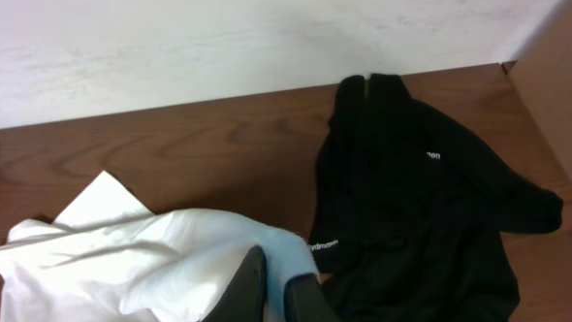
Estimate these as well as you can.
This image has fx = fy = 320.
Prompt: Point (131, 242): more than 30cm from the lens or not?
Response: Yep.

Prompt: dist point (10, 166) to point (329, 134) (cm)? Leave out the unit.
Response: 60.7

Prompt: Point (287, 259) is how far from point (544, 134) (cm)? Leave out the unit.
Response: 66.8

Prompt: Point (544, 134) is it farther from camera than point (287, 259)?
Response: Yep.

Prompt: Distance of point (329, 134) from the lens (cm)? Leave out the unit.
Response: 58.2

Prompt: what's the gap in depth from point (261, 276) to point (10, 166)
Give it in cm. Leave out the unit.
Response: 50.0

